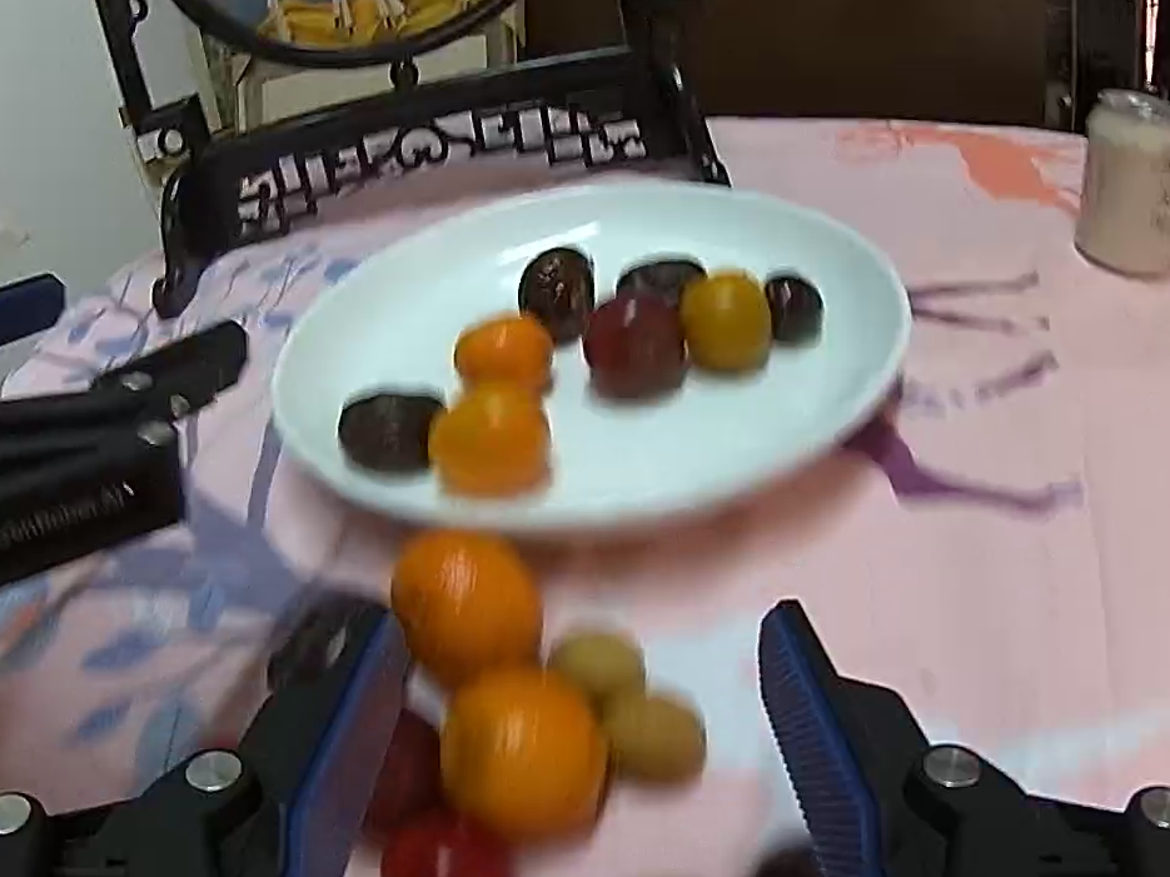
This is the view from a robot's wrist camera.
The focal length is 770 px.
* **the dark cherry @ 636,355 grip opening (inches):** 1.4
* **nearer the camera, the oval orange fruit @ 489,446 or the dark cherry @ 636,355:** oval orange fruit
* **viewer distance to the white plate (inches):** 10.5
